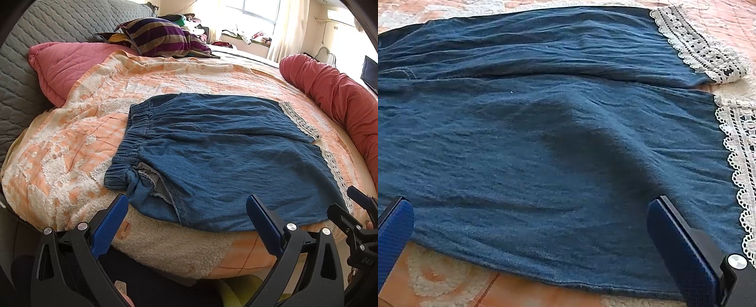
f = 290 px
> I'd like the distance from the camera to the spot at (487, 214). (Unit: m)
0.18 metres
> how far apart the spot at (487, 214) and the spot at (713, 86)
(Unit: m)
0.27 metres
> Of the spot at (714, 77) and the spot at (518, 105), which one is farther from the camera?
the spot at (714, 77)
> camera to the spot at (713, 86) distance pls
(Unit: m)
0.29 metres
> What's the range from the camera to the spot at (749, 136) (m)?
0.23 metres
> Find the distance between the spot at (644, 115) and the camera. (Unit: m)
0.25 metres
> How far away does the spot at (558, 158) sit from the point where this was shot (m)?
0.21 metres
